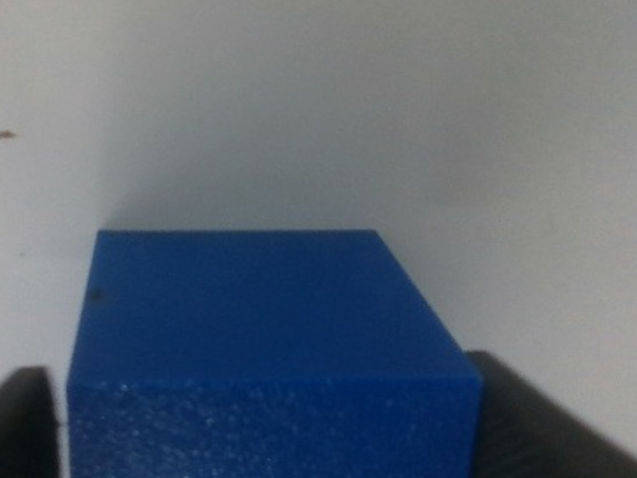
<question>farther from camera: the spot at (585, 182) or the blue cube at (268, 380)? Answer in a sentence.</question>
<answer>Of the spot at (585, 182) and the blue cube at (268, 380), the more remote from the camera is the spot at (585, 182).</answer>
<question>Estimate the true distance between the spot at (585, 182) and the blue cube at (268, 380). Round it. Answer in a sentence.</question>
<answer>The real-world distance between the spot at (585, 182) and the blue cube at (268, 380) is approximately 9 cm.</answer>
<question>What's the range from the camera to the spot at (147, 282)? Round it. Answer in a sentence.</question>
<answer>From the look of it, the spot at (147, 282) is 12 cm from the camera.</answer>
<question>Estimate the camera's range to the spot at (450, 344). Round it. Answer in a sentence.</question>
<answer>The distance between the lens and the spot at (450, 344) is 11 cm.</answer>
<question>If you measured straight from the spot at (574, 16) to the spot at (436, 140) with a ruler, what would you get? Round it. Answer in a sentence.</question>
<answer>The spot at (436, 140) lies at a distance from the spot at (574, 16) of about 3 cm.</answer>
